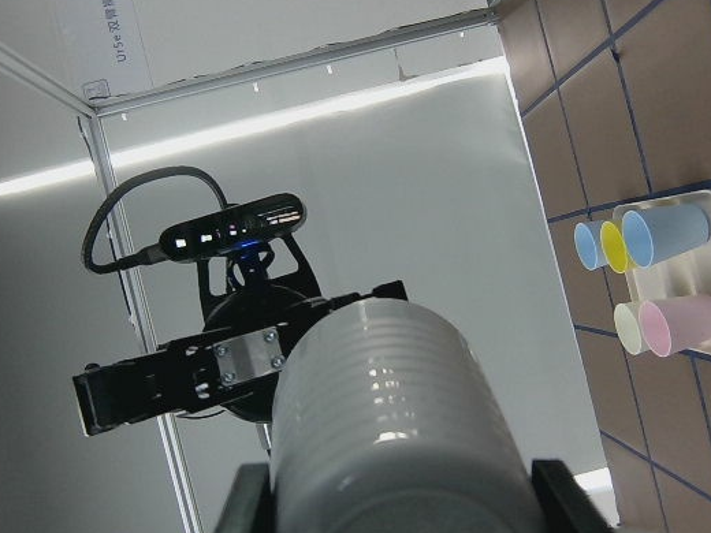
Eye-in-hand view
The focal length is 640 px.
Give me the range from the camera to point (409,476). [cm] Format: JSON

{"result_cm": 12.1}

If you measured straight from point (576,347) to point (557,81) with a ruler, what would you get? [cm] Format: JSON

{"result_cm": 58.2}

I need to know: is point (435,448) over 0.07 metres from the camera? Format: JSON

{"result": true}

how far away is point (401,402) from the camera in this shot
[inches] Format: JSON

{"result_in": 5.5}

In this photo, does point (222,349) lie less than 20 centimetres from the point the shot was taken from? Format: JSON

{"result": false}

